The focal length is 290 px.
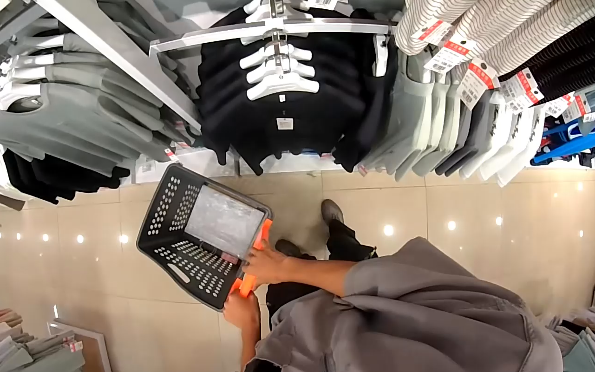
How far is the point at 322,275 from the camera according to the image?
1.661 feet

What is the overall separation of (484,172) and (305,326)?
832 mm

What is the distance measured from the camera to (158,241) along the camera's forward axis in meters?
1.125

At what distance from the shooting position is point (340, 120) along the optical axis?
0.852 metres

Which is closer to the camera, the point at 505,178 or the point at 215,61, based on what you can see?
the point at 215,61

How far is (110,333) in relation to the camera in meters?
1.461

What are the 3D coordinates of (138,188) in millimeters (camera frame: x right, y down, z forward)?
(-965, 4, 1562)

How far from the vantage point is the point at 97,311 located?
5.188 feet

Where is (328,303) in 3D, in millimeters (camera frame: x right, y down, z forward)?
(57, 203, 471)

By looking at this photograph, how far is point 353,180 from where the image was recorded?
149.5 centimetres

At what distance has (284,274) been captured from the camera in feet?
1.812

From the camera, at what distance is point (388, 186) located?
5.112 ft

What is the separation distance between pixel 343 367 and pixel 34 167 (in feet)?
3.628

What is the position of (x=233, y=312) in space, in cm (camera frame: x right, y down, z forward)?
(-14.1, 29.0, 59.8)

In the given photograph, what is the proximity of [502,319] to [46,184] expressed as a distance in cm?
129.3

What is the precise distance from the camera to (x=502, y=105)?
667 mm

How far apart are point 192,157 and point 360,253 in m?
0.929

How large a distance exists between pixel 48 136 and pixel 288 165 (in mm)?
1084

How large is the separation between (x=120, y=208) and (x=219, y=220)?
708mm
